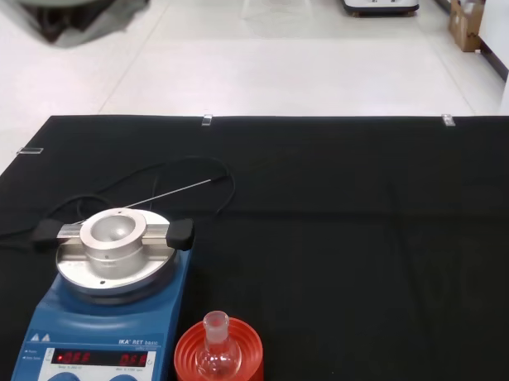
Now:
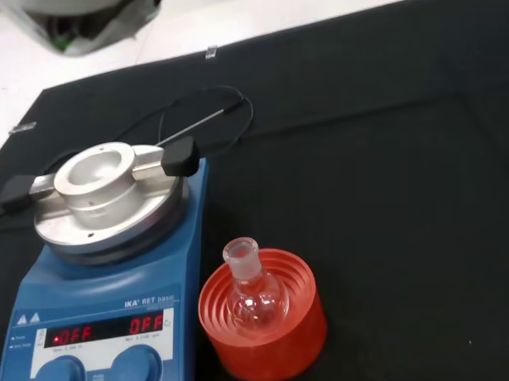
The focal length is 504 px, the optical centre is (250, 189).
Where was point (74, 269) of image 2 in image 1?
[81, 304]
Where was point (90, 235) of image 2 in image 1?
[102, 282]
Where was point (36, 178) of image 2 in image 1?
[64, 225]
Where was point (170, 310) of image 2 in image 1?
[153, 352]
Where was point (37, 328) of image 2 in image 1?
[47, 346]
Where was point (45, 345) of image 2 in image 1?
[52, 361]
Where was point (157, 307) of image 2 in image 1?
[144, 349]
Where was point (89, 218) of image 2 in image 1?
[102, 267]
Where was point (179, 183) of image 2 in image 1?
[174, 252]
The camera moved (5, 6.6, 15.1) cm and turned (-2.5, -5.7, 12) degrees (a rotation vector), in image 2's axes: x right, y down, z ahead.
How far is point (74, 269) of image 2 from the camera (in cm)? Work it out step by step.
Match in image 1: (81, 304)
Lens distortion: small
With the camera's turn undone = (81, 304) rotated by (2.5, 5.7, -12) degrees = (160, 305)
Disparity in x = 160 - 74 = 86 px
Pixels from centre = 160 - 250 = -90 px
Depth = (focal length * move right - pixels from centre * move ahead) / disparity = (504 * 5 - (-90) * 15.1) / 86 = (2520 - (-1359)) / 86 = 3879 / 86 = 45.1 cm
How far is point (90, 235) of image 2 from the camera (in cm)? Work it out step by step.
Match in image 1: (102, 282)
Lens distortion: small
With the camera's turn undone = (102, 282) rotated by (2.5, 5.7, -12) degrees = (175, 280)
Disparity in x = 175 - 90 = 85 px
Pixels from centre = 175 - 250 = -75 px
Depth = (focal length * move right - pixels from centre * move ahead) / disparity = (504 * 5 - (-75) * 15.1) / 85 = (2520 - (-1132.5)) / 85 = 3652.5 / 85 = 43.0 cm
